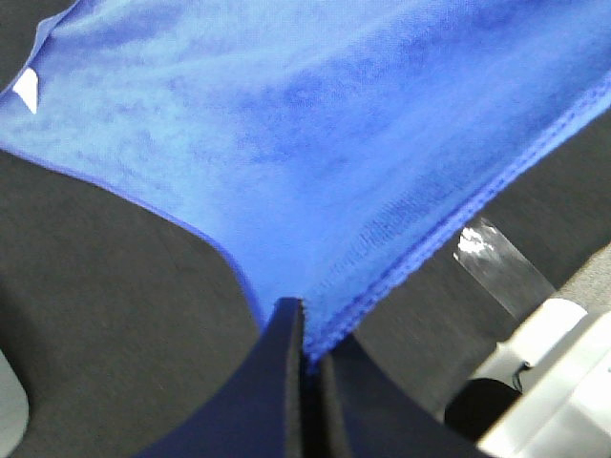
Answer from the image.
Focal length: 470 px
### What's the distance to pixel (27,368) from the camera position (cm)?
41.4

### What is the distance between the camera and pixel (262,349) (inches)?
3.5

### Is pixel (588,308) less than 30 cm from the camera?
no

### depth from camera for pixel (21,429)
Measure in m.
0.397

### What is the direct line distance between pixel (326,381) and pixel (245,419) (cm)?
1.8

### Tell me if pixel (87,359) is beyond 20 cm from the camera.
yes

